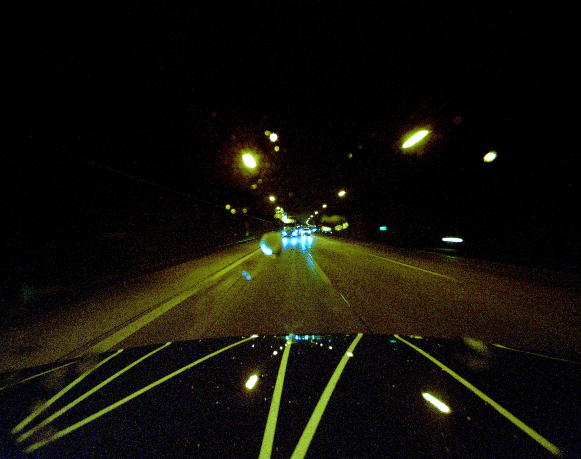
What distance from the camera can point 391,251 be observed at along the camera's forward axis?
14804 mm

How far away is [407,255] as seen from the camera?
12.5 m

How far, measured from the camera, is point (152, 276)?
25.2ft

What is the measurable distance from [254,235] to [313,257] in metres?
22.8

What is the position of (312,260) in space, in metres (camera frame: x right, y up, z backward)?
(1.10, -1.52, -10.95)

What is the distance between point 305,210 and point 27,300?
112 ft

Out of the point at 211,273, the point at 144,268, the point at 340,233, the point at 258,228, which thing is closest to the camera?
the point at 211,273

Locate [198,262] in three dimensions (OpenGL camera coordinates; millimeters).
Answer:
(-5034, -1651, -10971)

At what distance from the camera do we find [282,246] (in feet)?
65.7

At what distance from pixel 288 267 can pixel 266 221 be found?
37.8 meters

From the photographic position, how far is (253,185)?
14.4m

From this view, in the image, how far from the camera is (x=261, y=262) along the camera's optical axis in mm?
10592

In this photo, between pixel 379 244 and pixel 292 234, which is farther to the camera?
pixel 292 234

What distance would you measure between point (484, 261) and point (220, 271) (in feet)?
38.4

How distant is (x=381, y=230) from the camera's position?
22.2 m

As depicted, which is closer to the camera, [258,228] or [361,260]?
[361,260]

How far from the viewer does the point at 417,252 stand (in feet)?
44.4

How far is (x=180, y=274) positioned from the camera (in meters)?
7.93

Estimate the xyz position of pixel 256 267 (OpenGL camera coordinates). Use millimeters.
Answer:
(-1556, -1587, -9077)

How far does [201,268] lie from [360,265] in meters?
7.15

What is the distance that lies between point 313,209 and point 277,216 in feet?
55.8

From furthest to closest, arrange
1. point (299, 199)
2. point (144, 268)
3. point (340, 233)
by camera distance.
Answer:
point (340, 233)
point (299, 199)
point (144, 268)
